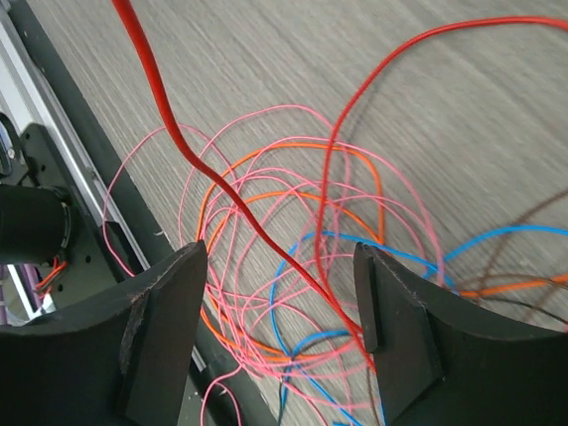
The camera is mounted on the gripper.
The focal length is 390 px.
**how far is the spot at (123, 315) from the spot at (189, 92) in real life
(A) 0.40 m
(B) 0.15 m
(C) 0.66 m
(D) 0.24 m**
D

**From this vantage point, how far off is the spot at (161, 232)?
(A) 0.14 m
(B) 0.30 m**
B

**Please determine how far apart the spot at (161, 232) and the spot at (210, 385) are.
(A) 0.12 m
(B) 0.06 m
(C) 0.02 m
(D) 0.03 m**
A

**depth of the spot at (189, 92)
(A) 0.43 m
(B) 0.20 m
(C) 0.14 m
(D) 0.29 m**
D

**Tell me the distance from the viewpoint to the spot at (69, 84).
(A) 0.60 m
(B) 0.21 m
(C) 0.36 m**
C

